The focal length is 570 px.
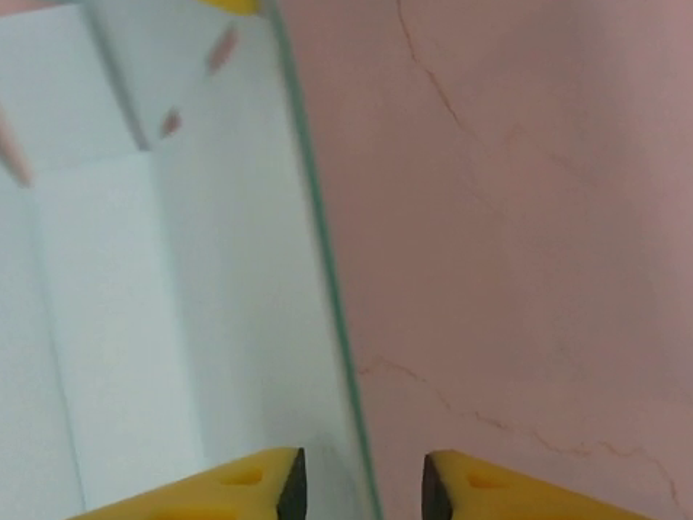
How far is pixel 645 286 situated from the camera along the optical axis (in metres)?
0.258

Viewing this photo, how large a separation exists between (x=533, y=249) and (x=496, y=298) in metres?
0.028

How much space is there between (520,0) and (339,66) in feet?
0.308

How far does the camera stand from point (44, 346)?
0.582 feet

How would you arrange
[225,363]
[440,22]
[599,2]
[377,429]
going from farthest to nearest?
[599,2] > [440,22] > [377,429] > [225,363]

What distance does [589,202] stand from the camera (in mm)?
251

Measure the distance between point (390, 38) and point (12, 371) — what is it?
0.179 meters

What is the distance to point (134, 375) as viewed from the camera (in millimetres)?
185

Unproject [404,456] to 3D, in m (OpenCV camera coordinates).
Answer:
(0.022, 0.074, 0.212)

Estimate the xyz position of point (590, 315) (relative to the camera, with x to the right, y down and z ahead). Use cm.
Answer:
(10.6, 2.4, 24.6)

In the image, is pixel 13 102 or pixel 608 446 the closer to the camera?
pixel 13 102

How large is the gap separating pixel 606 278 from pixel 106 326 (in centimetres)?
20.4

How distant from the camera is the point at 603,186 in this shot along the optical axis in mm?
255

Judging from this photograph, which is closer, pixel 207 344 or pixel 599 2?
pixel 207 344

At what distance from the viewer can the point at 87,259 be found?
7.25 inches

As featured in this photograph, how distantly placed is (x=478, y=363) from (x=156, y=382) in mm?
121

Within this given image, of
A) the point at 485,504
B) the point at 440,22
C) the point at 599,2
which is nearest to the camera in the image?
the point at 485,504

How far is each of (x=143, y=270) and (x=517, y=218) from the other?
14.9 centimetres

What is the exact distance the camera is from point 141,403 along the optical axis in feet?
0.606

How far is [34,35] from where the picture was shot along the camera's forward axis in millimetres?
183

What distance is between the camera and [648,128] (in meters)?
0.267

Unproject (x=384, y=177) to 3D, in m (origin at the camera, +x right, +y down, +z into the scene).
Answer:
(0.015, -0.031, 0.221)

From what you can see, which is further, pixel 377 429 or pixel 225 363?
pixel 377 429
